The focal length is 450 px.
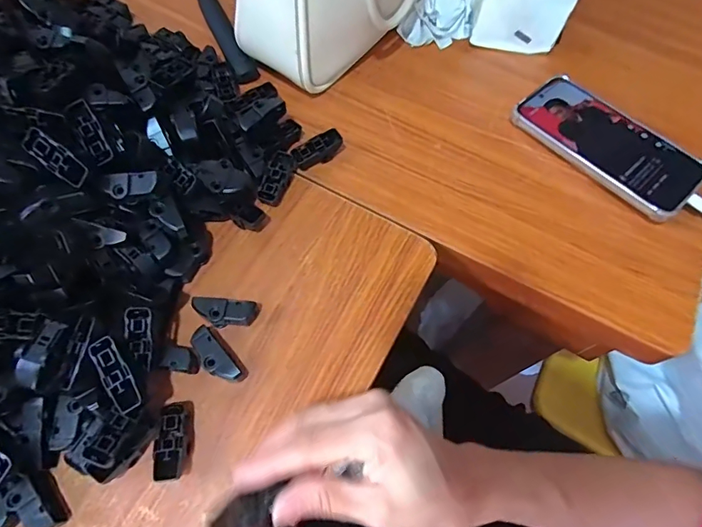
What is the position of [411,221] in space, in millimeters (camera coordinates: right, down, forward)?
(52, -37, 388)

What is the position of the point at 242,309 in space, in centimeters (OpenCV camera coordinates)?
(-8.0, 3.4, 33.1)

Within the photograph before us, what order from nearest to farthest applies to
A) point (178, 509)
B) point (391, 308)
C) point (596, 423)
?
1. point (178, 509)
2. point (391, 308)
3. point (596, 423)

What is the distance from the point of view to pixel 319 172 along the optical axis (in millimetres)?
405

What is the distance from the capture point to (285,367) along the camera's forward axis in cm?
32.9

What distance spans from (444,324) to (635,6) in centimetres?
54.5

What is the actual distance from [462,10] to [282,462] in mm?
466

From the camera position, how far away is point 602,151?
0.407 m

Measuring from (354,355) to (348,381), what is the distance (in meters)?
0.020

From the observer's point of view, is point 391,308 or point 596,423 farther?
point 596,423

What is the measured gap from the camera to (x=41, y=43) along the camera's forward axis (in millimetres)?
360

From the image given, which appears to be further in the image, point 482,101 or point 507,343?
point 507,343

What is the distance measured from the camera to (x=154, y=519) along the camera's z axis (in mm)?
284

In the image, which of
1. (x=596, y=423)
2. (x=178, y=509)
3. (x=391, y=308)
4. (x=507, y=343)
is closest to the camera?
(x=178, y=509)

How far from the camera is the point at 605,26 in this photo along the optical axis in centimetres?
50.3

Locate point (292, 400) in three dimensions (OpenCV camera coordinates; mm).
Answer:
(-42, 97, 318)

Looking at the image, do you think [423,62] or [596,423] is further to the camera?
[596,423]

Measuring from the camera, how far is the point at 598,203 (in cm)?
40.5

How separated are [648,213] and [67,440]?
476mm

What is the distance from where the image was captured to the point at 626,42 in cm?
50.0

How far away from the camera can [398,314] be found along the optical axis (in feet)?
1.150

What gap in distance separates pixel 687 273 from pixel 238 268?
0.374 meters

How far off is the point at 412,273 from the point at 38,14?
382mm
